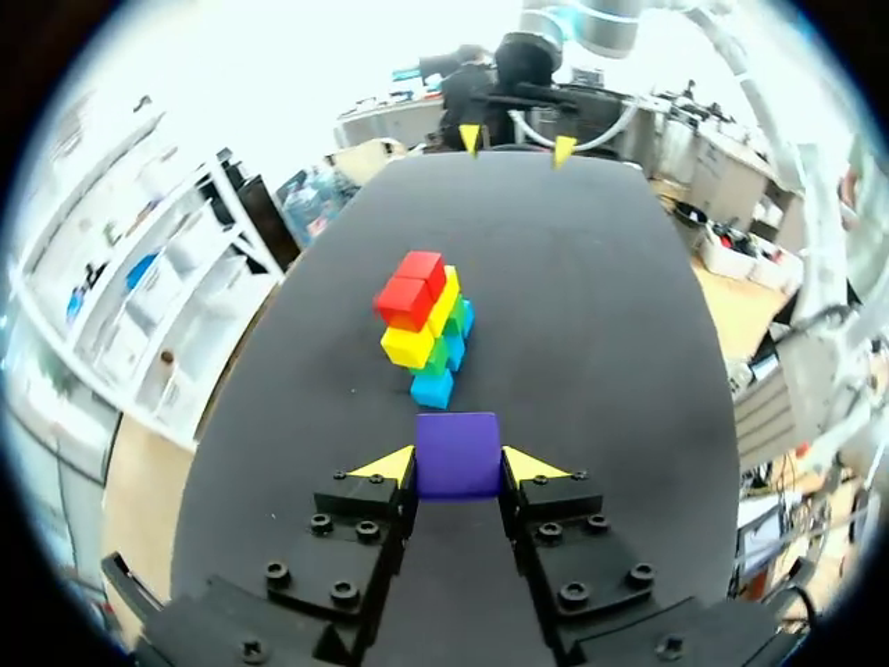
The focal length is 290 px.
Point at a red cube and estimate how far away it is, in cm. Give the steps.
Location: (403, 305)
Endpoints: (380, 291), (428, 313)
Apparent span = sqrt((428 - 380)**2 + (313 - 291)**2) = 53 px
Actual span ~ 4.1 cm
Depth = focal length * actual span / apparent span = 290 * 4.1 / 53 = 22.4 cm
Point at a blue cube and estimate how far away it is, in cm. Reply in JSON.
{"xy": [431, 389], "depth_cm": 26.3}
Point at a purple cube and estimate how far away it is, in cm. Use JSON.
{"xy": [459, 455], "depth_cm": 9.8}
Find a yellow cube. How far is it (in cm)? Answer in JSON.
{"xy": [409, 348], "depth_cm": 22.0}
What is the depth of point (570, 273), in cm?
36.5
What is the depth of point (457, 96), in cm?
138.9
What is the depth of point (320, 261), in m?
0.464
